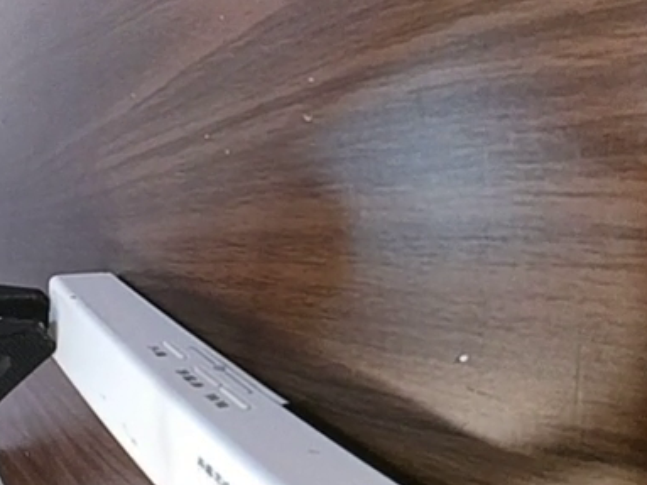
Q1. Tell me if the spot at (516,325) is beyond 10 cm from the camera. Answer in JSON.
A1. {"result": false}

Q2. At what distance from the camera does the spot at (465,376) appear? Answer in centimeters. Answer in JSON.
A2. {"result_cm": 9.2}

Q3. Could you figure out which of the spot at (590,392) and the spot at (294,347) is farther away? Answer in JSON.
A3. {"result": "spot at (294,347)"}

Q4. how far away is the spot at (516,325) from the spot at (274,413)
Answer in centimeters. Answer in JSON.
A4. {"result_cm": 5.5}

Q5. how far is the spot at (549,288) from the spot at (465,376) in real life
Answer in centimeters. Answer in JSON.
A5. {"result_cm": 2.2}

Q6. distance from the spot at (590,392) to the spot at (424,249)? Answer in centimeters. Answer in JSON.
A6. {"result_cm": 3.8}

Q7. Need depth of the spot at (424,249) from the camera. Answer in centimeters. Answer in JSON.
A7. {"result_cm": 9.9}

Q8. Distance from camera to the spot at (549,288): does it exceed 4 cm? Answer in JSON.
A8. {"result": true}

